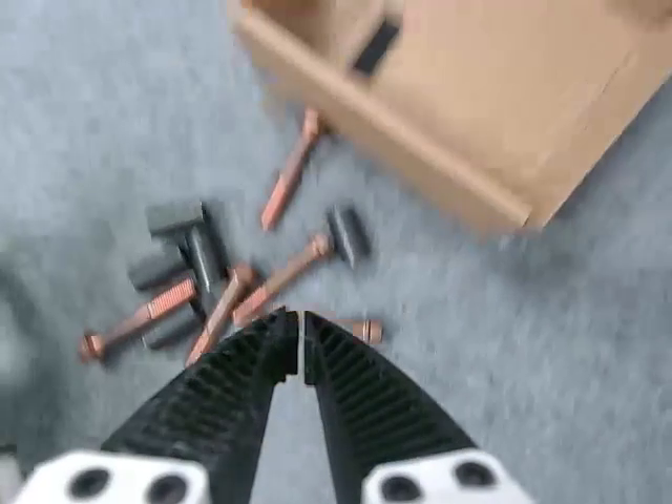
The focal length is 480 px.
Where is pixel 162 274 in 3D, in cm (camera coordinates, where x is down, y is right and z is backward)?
(1.7, -9.8, -28.2)

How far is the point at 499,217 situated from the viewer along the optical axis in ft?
0.742

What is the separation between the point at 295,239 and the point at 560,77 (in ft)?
0.592

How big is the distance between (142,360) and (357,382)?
225 mm

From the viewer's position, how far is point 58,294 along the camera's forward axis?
29.7 cm

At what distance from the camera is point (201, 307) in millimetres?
287

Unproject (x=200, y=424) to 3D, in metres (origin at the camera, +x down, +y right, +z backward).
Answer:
(0.033, -0.024, -0.088)

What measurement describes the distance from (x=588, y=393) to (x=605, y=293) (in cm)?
6.0

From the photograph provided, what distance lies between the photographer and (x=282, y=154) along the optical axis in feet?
0.959

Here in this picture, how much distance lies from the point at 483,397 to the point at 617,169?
15.6 cm

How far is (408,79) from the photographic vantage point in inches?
11.09

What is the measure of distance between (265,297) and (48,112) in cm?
18.3

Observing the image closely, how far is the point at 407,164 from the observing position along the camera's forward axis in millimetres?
250

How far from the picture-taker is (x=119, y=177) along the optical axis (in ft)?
0.986

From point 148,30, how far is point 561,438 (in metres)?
0.354

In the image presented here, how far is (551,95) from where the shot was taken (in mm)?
276

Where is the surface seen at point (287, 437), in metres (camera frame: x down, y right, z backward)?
(0.112, -0.024, -0.281)

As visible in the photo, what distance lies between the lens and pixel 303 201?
0.949ft
